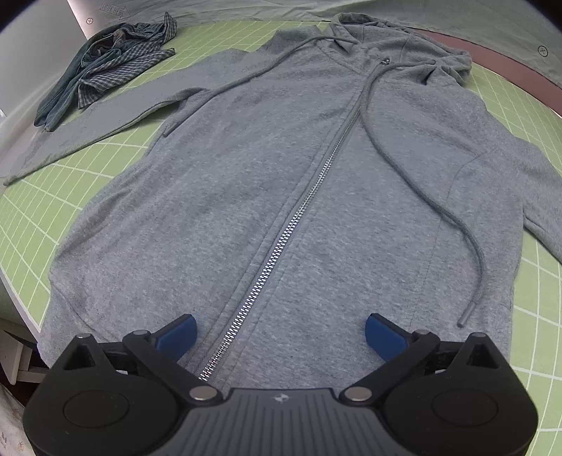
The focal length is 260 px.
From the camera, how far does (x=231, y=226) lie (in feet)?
0.589

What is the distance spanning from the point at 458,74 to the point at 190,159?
366mm

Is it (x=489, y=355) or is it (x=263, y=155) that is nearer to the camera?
(x=489, y=355)

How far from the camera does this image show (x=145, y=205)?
19.5 cm

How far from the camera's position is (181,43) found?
400mm

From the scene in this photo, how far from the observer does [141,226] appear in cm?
18.6

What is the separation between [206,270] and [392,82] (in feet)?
0.934

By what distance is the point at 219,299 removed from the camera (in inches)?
6.30

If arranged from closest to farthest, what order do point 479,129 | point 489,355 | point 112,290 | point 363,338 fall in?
point 489,355 → point 363,338 → point 112,290 → point 479,129

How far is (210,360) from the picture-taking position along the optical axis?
0.145m

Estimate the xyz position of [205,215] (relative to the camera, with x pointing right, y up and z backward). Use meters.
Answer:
(-0.055, 0.031, -0.185)

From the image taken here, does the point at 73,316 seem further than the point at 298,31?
No

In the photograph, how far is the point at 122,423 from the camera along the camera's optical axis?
0.044m

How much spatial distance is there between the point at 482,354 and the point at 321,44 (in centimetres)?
36.4

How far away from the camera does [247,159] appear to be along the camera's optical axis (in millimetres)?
203

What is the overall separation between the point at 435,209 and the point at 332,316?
11.6 cm

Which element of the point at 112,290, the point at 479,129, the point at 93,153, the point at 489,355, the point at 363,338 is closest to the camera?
the point at 489,355

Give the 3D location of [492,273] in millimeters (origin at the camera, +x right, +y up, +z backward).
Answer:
(153, -12, -146)

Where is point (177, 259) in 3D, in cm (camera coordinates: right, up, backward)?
(-7.1, -0.1, -17.3)

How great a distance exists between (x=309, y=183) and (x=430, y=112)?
17.6 cm

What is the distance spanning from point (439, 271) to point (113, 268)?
0.767ft

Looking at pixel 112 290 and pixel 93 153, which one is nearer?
pixel 112 290

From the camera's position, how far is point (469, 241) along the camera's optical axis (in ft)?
0.521
